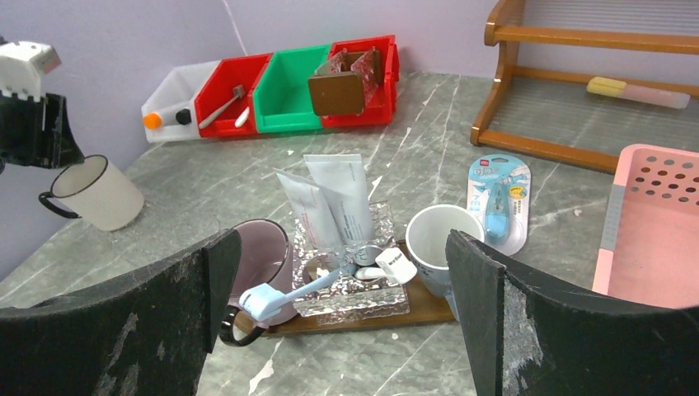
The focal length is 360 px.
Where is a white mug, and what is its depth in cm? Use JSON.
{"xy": [93, 189], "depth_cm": 52.5}
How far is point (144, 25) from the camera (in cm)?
69.6
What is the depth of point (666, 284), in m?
0.36
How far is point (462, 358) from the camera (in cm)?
35.8
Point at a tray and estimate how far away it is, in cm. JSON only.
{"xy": [646, 272], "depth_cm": 36.8}
